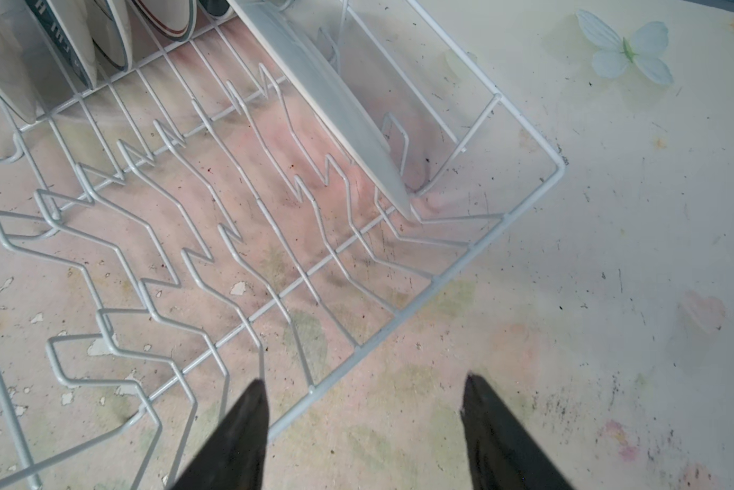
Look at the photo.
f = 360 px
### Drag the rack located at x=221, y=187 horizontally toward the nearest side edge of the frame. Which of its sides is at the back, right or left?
right

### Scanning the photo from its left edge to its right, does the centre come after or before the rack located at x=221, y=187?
after

